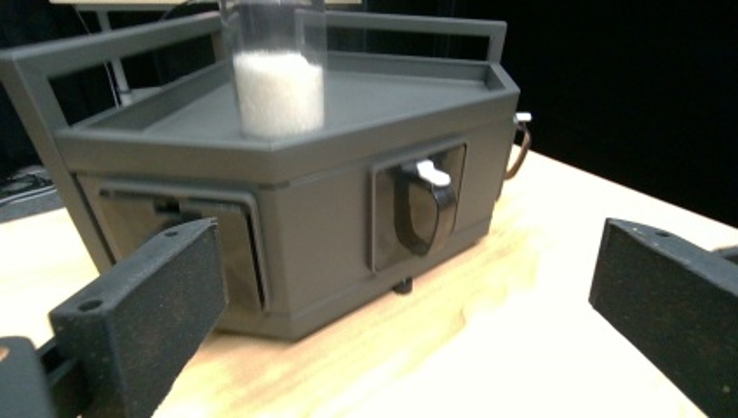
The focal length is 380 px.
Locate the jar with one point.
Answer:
[279,84]

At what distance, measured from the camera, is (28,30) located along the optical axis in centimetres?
158.8

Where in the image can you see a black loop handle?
(423, 211)

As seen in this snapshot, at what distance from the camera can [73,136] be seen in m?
0.151

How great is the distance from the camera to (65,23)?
1.637 m

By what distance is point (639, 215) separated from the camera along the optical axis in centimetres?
31.1

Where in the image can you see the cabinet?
[331, 235]

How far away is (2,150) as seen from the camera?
5.678 feet

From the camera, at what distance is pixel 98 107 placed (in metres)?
1.821

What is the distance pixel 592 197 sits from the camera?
32.8 cm
